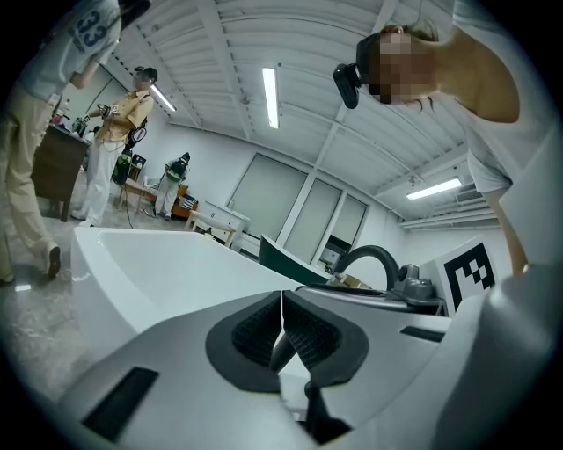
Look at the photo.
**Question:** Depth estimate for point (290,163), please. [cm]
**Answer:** approx. 336.3 centimetres

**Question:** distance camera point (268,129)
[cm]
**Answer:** approx. 277.1 centimetres

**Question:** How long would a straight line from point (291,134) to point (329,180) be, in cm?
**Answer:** approx. 149.7 centimetres

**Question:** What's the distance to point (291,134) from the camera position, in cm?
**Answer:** approx. 266.3 centimetres

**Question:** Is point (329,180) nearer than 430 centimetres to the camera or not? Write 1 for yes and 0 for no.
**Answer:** 1

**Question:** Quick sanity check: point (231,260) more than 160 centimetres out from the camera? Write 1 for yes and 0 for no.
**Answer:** 0

